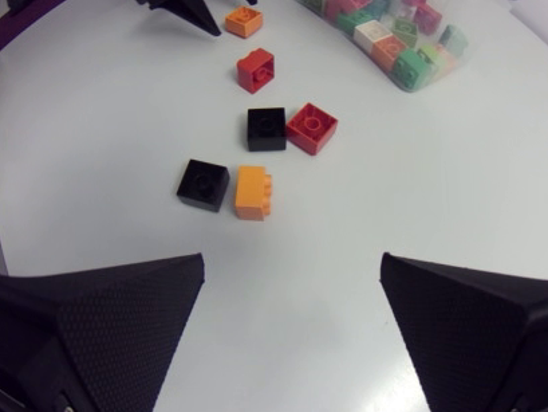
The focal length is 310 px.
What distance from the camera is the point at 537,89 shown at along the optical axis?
0.969 ft

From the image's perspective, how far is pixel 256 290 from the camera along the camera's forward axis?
0.22m

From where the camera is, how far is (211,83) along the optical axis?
289 mm

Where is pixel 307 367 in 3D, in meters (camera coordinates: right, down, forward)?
(0.022, 0.117, 0.199)

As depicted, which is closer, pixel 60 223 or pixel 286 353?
pixel 286 353

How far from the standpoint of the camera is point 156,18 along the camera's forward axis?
340 mm

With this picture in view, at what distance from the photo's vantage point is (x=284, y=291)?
0.22 meters

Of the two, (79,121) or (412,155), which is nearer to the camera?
(412,155)

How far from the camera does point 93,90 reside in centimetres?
29.5

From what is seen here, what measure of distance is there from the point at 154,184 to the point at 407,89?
0.26 meters

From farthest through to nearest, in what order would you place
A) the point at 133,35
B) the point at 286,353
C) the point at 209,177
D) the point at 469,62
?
1. the point at 133,35
2. the point at 469,62
3. the point at 209,177
4. the point at 286,353

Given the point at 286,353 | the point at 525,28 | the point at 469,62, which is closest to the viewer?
the point at 286,353

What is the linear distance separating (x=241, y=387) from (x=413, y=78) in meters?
0.31

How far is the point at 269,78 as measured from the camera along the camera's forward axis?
0.29 metres

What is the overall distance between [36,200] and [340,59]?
361mm

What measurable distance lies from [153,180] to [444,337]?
0.807ft

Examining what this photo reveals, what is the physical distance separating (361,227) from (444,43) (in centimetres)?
17.6

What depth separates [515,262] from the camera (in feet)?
0.71

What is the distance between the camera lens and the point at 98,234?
0.23 meters

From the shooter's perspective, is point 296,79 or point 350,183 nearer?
point 350,183

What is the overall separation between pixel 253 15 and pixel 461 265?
34.0 cm

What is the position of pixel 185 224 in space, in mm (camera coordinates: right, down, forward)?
(-71, 16, 238)

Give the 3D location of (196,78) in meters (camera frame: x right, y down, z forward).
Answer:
(-0.083, -0.132, 0.293)
